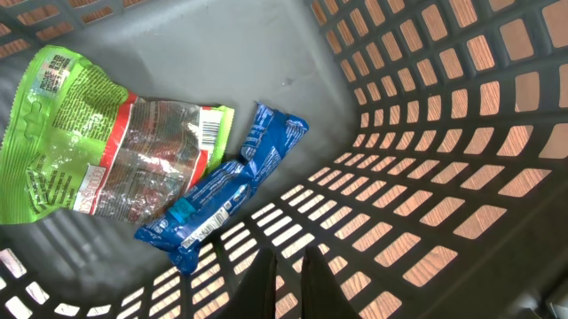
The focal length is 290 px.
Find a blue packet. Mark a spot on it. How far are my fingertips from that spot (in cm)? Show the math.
Where the fingertips would meet: at (282, 262), depth ≈ 9.5 cm
Blue packet: at (176, 233), depth ≈ 24.4 cm
Ahead = object depth − fingertip depth = 24.4 − 9.5 = 14.9 cm
Right of the fingertips ≈ -9.2 cm
Down from the fingertips ≈ 2.8 cm
Total distance = √(ahead² + right² + down²) = √(14.9² + (-9.2)² + 2.8²) = 17.7 cm
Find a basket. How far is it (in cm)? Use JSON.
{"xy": [422, 81], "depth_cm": 24.9}
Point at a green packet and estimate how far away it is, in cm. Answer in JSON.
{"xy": [107, 151], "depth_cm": 22.4}
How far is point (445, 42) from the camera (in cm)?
21.7
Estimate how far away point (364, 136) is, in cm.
32.3
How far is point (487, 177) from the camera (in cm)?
17.0
